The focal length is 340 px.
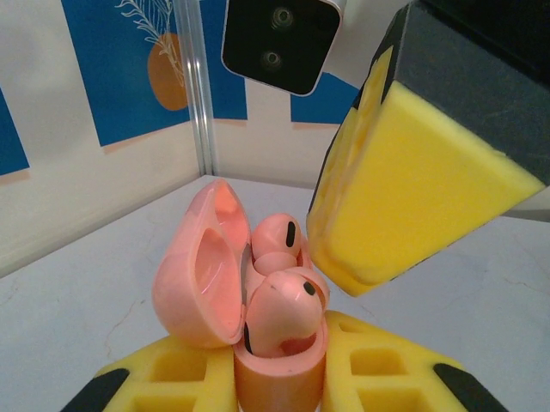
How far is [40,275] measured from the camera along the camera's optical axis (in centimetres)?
46.7

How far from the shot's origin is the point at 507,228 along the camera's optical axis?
52.0cm

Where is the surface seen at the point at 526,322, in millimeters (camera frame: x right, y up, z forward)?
(259, -121, 345)

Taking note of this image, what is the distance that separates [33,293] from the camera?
430 mm

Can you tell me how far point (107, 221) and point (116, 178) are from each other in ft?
0.276

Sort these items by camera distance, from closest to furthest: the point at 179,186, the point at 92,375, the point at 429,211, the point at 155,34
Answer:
1. the point at 429,211
2. the point at 92,375
3. the point at 155,34
4. the point at 179,186

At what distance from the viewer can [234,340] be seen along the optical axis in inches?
2.58

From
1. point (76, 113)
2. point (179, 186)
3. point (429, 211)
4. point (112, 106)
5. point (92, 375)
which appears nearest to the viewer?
point (429, 211)

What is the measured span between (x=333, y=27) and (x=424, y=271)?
0.385 meters

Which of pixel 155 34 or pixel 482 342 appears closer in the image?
pixel 482 342

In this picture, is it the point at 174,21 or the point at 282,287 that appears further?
the point at 174,21

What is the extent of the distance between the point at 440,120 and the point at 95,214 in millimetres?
663

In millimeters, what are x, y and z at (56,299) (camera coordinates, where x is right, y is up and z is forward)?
(-273, -118, 417)

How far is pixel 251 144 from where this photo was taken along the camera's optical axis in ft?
2.640

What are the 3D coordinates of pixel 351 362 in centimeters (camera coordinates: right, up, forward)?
(1.5, -3.1, 6.6)

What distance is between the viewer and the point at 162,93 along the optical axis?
0.727 metres

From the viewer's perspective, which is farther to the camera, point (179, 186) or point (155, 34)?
point (179, 186)

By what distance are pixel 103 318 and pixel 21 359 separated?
0.259 ft

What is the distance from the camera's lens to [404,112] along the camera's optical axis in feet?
0.204

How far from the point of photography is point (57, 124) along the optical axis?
53.9 cm

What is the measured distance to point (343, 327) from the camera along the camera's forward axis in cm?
7.7

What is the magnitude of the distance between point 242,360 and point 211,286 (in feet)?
0.056

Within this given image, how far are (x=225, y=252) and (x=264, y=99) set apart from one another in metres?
0.708
